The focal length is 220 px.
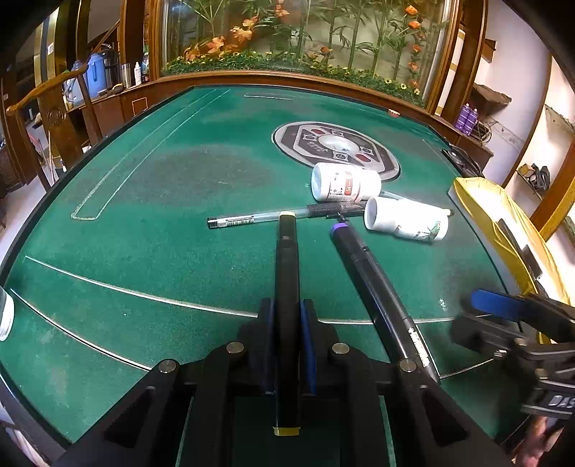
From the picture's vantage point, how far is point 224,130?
29.0 centimetres

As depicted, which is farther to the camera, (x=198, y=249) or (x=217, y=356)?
(x=198, y=249)

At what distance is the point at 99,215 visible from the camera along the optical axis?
160mm

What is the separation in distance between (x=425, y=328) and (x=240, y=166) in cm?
23.1

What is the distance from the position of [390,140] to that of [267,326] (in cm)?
42.3

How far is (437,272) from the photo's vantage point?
163mm

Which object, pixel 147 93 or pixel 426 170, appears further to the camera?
pixel 147 93

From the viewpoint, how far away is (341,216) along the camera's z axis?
0.602ft

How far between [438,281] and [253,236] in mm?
162

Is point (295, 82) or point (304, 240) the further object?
point (295, 82)

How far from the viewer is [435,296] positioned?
0.147 meters

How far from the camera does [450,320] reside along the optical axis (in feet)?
0.436

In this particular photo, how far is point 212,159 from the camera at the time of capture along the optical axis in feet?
0.759

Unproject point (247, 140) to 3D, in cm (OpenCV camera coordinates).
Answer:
(-5.0, -14.6, 27.0)

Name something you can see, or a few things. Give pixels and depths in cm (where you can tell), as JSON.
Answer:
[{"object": "clear pen", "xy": [258, 218]}, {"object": "purple-capped black marker", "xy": [363, 266], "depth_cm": 14.1}, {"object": "green table", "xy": [161, 201], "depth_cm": 17.9}, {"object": "round control panel", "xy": [334, 147], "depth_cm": 28.5}]

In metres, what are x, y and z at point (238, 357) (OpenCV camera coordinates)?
(-0.017, 0.040, 0.073)

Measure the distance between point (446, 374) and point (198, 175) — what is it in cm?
28.2

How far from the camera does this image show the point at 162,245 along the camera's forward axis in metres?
0.149
